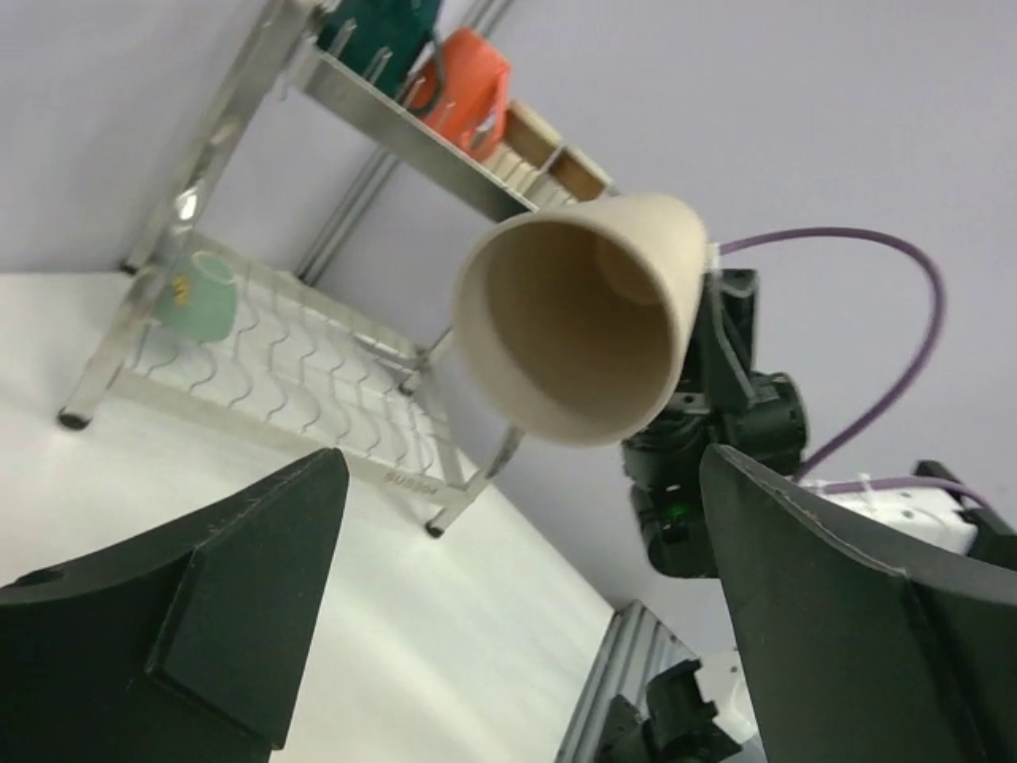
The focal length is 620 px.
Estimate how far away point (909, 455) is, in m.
0.76
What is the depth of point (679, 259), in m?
0.23
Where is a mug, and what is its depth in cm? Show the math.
Pixel: (199, 298)
Opposite edges: (184, 335), (223, 258)
Size in the image = √((223 − 184)² + (335 − 258)²) = 86 px
Physical size ≈ 8.9 cm
Depth = focal length × physical size ÷ size in the image = 620 × 8.9 ÷ 86 = 64.2 cm
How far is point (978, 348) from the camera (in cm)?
71.1
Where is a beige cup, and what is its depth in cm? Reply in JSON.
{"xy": [577, 294], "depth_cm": 29.2}
